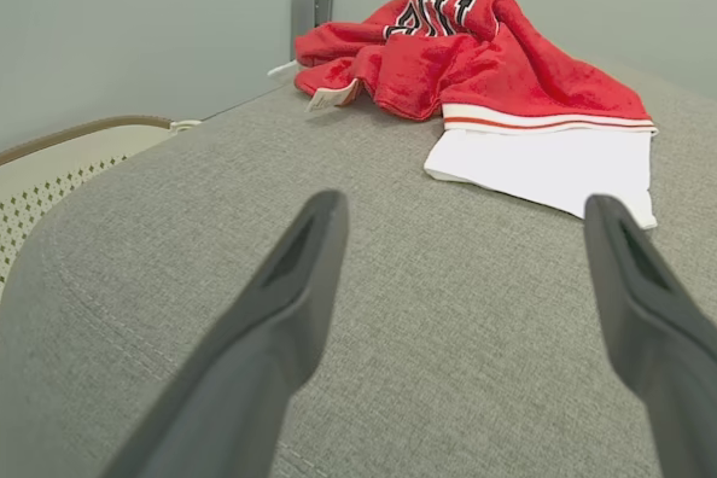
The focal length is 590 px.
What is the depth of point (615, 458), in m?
0.229
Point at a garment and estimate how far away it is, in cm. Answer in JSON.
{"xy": [547, 124], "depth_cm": 40.6}
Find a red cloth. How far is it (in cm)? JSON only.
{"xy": [450, 50], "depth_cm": 40.0}
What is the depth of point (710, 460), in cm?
6.2
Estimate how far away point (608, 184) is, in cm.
35.9
